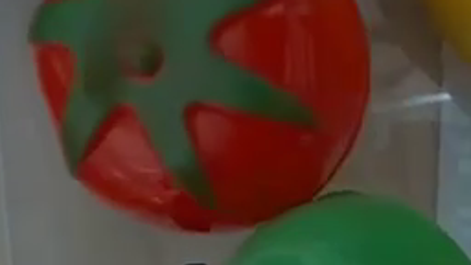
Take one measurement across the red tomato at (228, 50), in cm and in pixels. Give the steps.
Physical size ≈ 4.8 cm
Endpoints: (54, 116), (354, 4)
Apparent size = √((354 − 54)² + (116 − 4)²) = 320 px
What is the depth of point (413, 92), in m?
0.13
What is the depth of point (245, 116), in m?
0.08
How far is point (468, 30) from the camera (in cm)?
9.8
